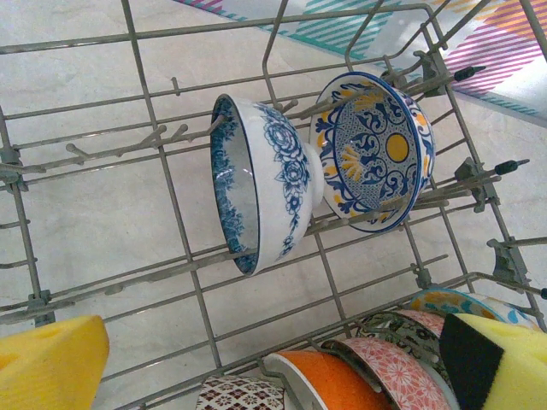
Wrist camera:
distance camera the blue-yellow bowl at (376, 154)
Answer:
29.3 centimetres
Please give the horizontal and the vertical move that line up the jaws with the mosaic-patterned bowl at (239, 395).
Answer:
Left 1.8 centimetres, down 10.6 centimetres
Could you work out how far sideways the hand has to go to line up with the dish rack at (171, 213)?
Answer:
Left 9.1 centimetres
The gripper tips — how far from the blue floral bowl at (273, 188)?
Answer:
8.9 centimetres
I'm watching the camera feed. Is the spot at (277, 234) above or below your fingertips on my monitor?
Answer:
Above
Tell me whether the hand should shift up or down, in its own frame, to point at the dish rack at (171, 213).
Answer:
Down
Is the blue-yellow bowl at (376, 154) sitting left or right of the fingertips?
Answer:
Right
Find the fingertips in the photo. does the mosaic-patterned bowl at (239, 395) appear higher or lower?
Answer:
Lower
